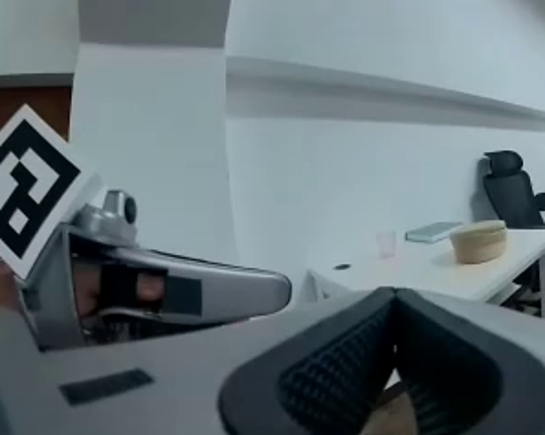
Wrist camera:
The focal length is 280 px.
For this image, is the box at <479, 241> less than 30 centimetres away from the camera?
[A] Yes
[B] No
B
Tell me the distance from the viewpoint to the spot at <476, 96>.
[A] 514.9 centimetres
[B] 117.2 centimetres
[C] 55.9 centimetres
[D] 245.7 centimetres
B
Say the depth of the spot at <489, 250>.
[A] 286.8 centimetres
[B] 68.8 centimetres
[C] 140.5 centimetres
B
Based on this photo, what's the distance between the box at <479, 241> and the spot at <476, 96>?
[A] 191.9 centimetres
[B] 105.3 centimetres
B
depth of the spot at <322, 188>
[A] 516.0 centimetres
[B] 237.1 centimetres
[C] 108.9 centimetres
C
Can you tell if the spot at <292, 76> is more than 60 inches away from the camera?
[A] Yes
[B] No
B
